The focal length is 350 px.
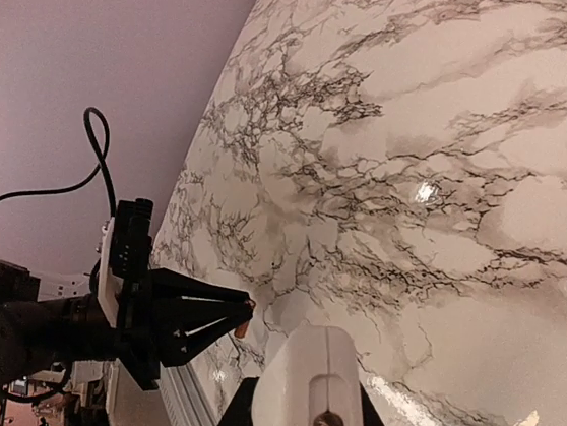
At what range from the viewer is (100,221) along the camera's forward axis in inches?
29.96

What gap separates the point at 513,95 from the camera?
191mm

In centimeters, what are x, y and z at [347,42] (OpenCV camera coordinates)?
(7.3, -19.7, 36.8)

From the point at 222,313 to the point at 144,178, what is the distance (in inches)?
24.22

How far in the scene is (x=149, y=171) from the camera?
78.3cm

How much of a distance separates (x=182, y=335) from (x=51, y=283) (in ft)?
1.355

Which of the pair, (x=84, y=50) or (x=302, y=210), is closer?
(x=302, y=210)

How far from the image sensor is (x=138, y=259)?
0.210 m

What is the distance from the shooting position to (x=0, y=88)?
0.562m

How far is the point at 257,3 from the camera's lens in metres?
0.711

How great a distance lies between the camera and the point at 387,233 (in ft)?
0.835

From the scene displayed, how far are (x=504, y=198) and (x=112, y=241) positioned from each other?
0.795 feet

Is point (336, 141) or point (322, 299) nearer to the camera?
point (322, 299)

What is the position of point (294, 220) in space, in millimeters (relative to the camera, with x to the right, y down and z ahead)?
(11, 7, 359)

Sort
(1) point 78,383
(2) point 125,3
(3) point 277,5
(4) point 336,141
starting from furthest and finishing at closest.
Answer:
(1) point 78,383 > (2) point 125,3 > (3) point 277,5 > (4) point 336,141

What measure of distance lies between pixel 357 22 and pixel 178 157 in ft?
1.843

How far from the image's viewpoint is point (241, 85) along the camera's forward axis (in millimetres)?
608

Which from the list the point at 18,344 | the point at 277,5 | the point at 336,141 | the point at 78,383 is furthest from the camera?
the point at 78,383

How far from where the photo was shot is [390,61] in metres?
0.300

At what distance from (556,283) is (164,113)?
2.606ft

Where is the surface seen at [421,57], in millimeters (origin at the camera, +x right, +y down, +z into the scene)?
(120, -136, 269)

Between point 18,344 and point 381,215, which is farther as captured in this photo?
point 381,215

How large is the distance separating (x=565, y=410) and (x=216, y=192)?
20.24 inches
